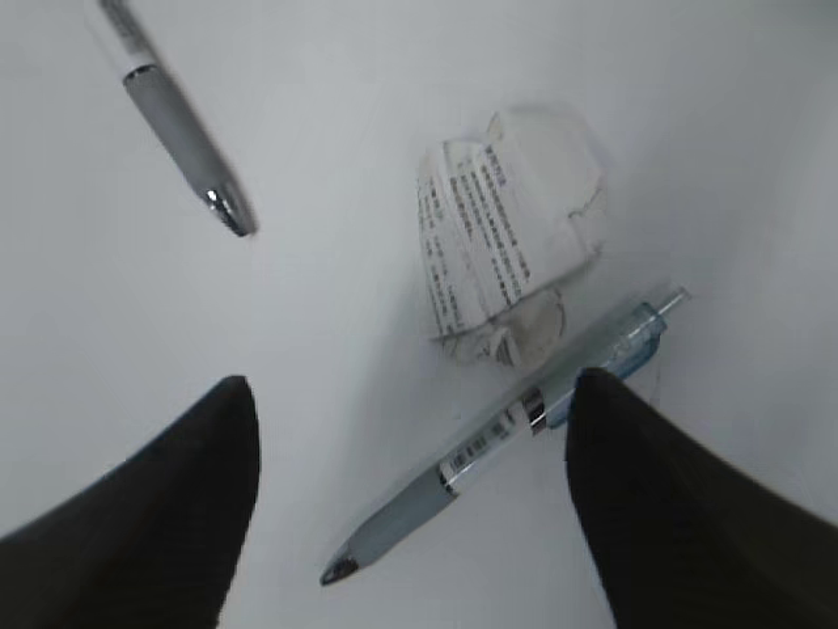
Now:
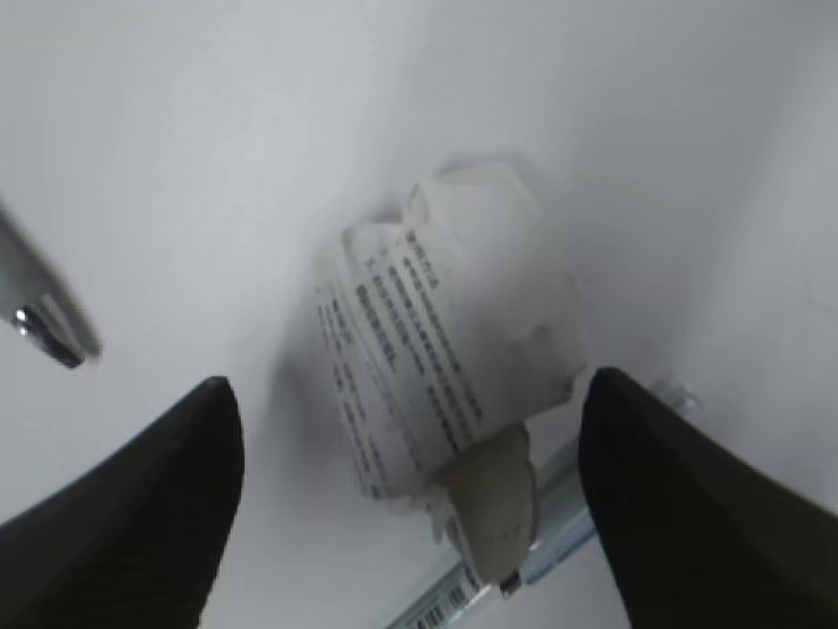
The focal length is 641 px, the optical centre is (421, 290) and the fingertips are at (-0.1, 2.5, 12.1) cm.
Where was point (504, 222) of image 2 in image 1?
[553, 144]
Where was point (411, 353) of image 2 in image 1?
[482, 232]
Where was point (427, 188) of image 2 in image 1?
[502, 115]
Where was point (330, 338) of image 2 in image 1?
[426, 220]
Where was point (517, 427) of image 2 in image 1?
[553, 289]
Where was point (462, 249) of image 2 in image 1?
[525, 158]
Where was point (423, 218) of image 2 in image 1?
[498, 136]
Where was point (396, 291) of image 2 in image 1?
[475, 188]
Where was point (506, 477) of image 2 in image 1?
[544, 313]
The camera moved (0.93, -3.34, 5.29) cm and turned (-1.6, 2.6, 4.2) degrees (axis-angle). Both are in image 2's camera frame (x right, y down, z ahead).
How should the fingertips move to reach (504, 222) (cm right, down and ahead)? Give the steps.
Match in image 1: (553, 144)
Lens distortion: small
With the camera's turn undone = (553, 144) rotated by (1.6, -2.6, -4.2) degrees = (512, 118)
Parallax in y = 118 − 222 = -104 px
Pixels from centre = 118 − 290 = -172 px
Depth = (focal length × move down − pixels from centre × move ahead) ÷ parallax = (641 × (-3.34) − (-172) × 5.29) ÷ (-104) = (-2140.94 − (-909.88)) ÷ (-104) = -1231.06 ÷ (-104) = 11.8 cm
Right of the camera = (x − centre x) × depth ÷ focal length = (504 − 421) × 11.8 ÷ 641 = 1.5 cm
Down from the camera = (y − centre y) × depth ÷ focal length = (222 − 290) × 11.8 ÷ 641 = -1.3 cm
Offset = (right, down, depth) − fingertips = (1.5, -1.3, 11.8) − (-0.1, 2.5, 12.1) = (1.6, -3.8, -0.3) cm
Would closing now pinch that exact spot? no
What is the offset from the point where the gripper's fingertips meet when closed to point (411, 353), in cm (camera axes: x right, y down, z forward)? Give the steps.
Match in image 1: (482, 232)
Lens distortion: small
With the camera's turn undone = (482, 232) rotated by (1.6, -2.6, -4.2) degrees = (448, 211)
Parallax in y = 211 − 353 = -142 px
Pixels from centre = 211 − 290 = -79 px
Depth = (focal length × move down − pixels from centre × move ahead) ÷ parallax = (641 × (-3.34) − (-79) × 5.29) ÷ (-142) = (-2140.94 − (-417.91)) ÷ (-142) = -1723.03 ÷ (-142) = 12.1 cm
Right of the camera = (x − centre x) × depth ÷ focal length = (411 − 421) × 12.1 ÷ 641 = -0.2 cm
Down from the camera = (y − centre y) × depth ÷ focal length = (353 − 290) × 12.1 ÷ 641 = 1.2 cm
Offset = (right, down, depth) − fingertips = (-0.2, 1.2, 12.1) − (-0.1, 2.5, 12.1) = (-0.1, -1.3, 0.0) cm
Would closing now pinch that exact spot? maybe
